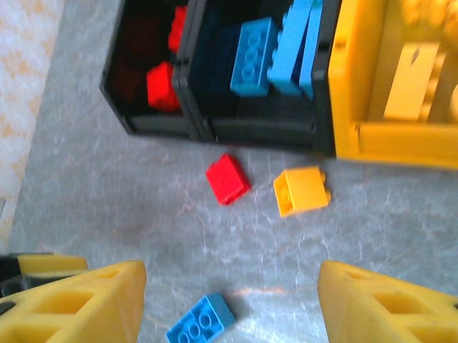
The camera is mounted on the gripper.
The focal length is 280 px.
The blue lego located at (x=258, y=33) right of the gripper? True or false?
true
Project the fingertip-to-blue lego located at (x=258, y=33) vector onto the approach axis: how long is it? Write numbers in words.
twenty-two centimetres
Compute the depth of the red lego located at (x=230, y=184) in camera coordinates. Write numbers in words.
twenty-six centimetres
